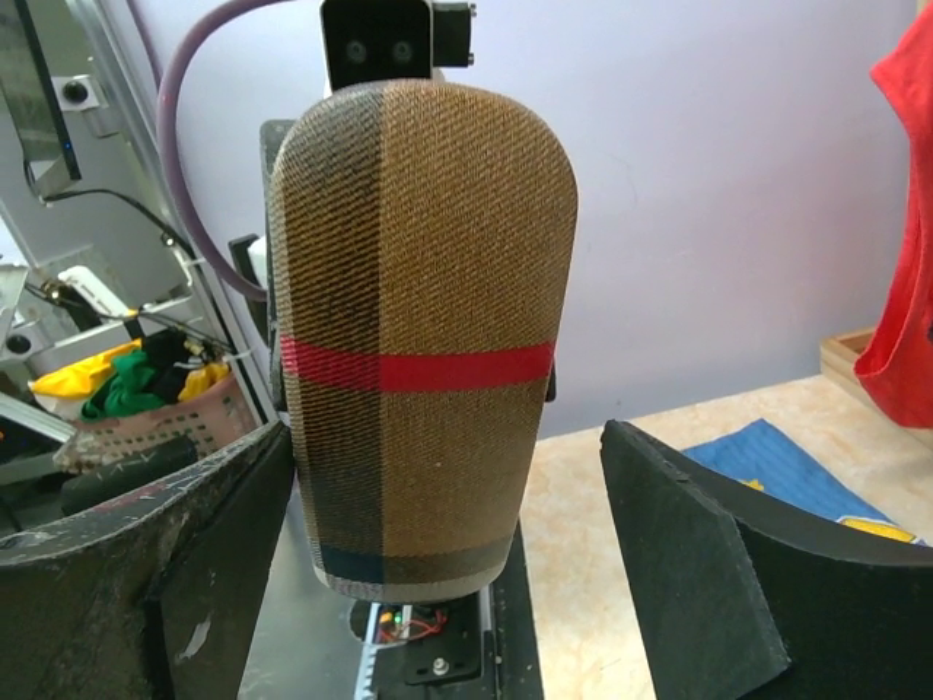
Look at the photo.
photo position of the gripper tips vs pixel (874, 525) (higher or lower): Higher
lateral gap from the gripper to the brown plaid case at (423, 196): Left: 0.4 centimetres
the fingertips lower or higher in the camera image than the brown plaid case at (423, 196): Lower
